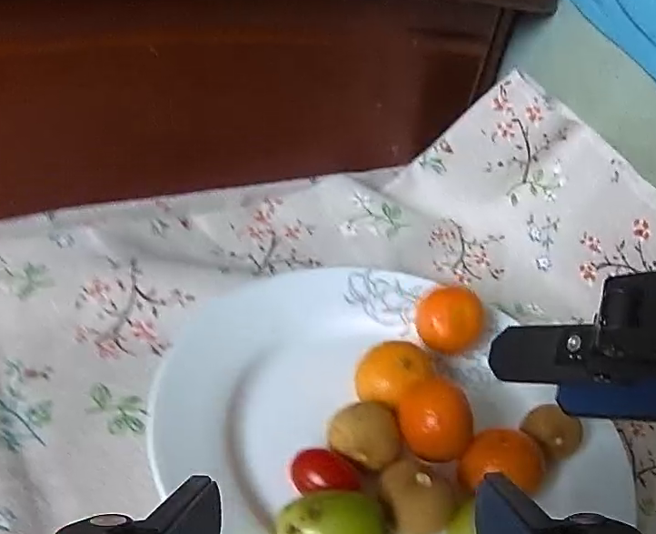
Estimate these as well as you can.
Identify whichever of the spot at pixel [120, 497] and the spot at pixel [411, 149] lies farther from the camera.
the spot at pixel [411, 149]
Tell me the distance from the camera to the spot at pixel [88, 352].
approx. 28.1 centimetres
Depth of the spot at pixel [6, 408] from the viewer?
approx. 24.8 centimetres
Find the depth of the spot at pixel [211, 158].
approx. 36.4 centimetres
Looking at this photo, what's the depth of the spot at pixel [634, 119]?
approx. 35.2 centimetres
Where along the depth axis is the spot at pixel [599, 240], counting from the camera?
approx. 36.1 centimetres
